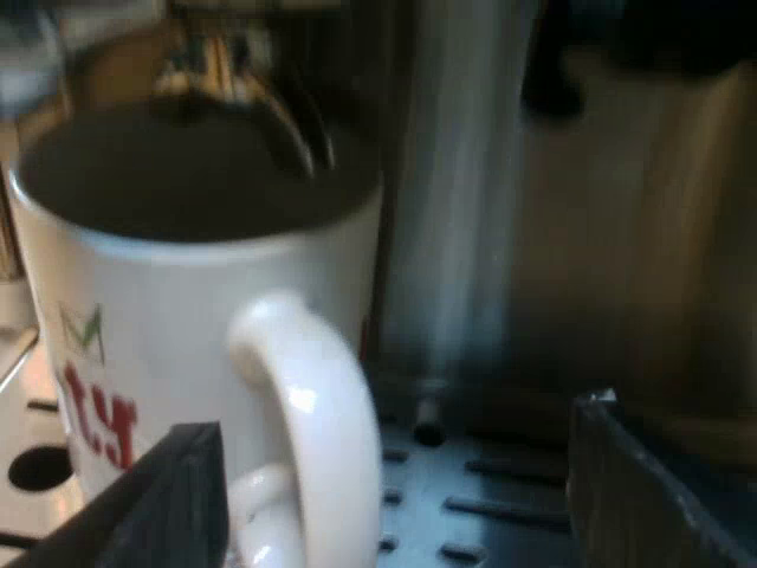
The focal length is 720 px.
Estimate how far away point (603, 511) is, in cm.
10.2
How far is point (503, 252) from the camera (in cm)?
21.6
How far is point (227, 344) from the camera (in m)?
0.152
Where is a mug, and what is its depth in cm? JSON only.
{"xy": [201, 275], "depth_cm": 14.2}
